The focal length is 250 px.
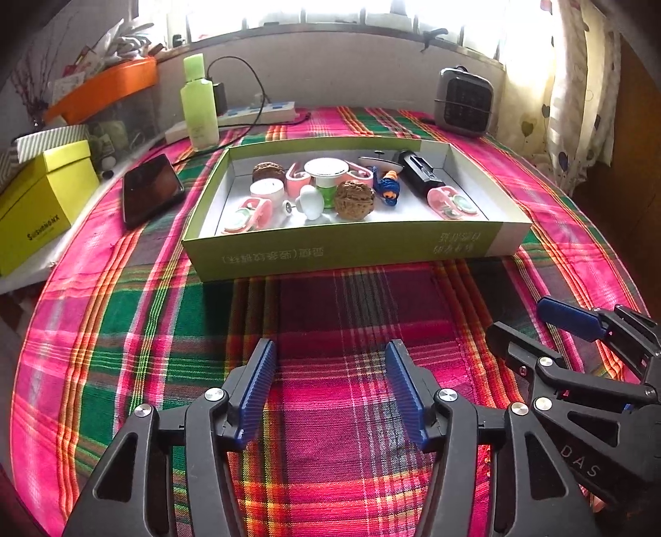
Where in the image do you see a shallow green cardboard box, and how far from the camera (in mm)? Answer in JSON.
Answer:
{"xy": [343, 248], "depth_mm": 145}

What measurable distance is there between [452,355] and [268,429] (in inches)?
4.02

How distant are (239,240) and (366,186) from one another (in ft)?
0.324

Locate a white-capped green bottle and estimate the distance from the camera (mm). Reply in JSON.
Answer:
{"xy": [326, 174], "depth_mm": 175}

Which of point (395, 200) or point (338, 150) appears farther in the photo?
point (338, 150)

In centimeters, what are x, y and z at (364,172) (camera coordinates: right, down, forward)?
(3.0, -9.6, 21.0)

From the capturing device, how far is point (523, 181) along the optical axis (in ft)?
0.913

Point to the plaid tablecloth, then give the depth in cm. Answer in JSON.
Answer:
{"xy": [331, 314], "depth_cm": 14.1}

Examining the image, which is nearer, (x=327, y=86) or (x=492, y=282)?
(x=492, y=282)

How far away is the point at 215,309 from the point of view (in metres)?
0.142

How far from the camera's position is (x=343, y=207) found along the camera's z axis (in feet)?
0.591

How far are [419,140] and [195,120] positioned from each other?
0.995ft

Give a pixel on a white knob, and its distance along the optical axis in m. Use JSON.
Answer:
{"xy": [312, 200], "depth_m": 0.175}

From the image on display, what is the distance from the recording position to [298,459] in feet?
0.302

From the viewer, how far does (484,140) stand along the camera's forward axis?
39.4cm

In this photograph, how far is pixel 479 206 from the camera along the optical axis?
0.689 feet

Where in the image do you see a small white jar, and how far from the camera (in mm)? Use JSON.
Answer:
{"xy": [267, 190], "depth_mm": 185}

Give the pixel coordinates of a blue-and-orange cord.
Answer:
(388, 188)

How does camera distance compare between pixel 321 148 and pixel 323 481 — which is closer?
pixel 323 481

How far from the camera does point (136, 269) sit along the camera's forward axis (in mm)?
161

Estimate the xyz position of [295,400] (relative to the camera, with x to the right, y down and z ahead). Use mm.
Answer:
(-17, 57, 110)

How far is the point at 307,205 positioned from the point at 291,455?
0.156 meters

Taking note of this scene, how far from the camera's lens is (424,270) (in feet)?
0.530
